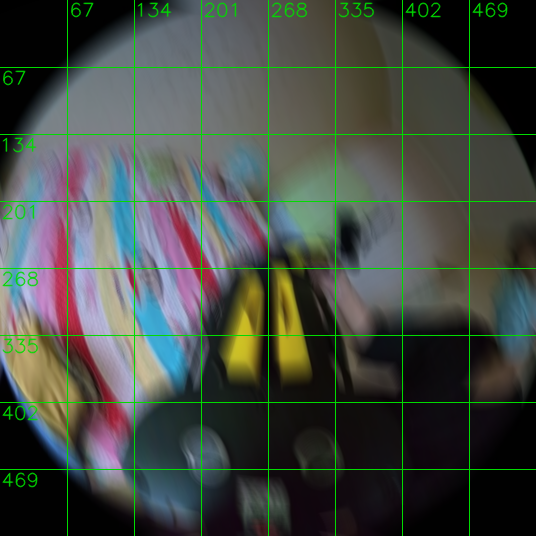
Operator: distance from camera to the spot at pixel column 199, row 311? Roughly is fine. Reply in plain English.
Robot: Roughly 24 inches.
